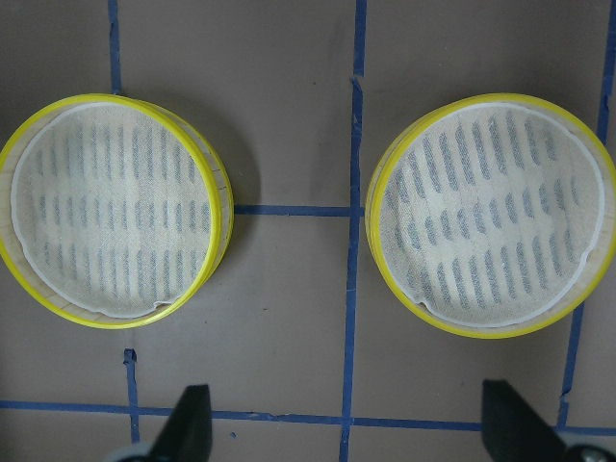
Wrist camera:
1. Need depth of the surface at x=548, y=181 from the camera.
16.6 inches.
2. Of the surface at x=45, y=360 and the surface at x=422, y=229, which lies nearer to the camera?
The surface at x=422, y=229.
3. Tell me the distance from the viewpoint to the surface at x=325, y=289.
19.0 inches.
4. Find the depth of the surface at x=52, y=168.
17.4 inches.
5. So how far away from us is the surface at x=535, y=439 in this picture?
4.4 inches.
